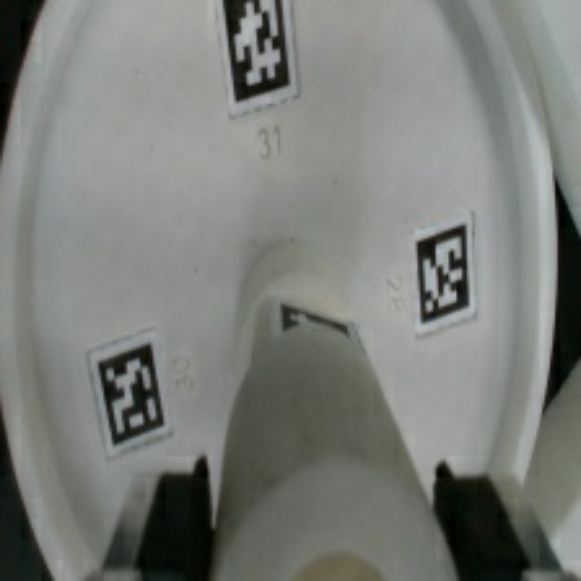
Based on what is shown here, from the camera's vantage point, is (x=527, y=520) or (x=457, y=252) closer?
(x=527, y=520)

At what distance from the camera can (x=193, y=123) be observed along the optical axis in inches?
5.63

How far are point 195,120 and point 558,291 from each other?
0.496 ft

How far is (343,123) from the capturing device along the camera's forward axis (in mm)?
149

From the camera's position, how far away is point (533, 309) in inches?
6.28

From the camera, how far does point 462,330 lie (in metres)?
0.168

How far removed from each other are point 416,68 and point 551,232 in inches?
2.36

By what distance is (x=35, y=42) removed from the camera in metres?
0.123

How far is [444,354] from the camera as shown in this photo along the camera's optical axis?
168 millimetres

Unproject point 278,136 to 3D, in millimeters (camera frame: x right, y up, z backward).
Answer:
(-6, 30, -147)

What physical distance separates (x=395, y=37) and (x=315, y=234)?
0.048 metres

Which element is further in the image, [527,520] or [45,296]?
[45,296]

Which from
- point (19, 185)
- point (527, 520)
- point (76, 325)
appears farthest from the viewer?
point (76, 325)

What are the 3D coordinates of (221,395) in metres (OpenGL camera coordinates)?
(-0.029, -0.024, -0.160)

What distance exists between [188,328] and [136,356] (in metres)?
0.020

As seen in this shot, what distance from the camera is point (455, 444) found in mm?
175

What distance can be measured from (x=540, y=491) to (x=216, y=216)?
14.4cm

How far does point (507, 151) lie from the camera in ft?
0.501

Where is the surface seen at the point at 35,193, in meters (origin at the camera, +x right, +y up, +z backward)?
(-0.087, 0.017, -0.137)

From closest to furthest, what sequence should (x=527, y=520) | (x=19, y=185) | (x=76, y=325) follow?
(x=527, y=520) → (x=19, y=185) → (x=76, y=325)

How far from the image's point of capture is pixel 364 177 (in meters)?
0.153

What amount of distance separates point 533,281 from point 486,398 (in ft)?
0.109
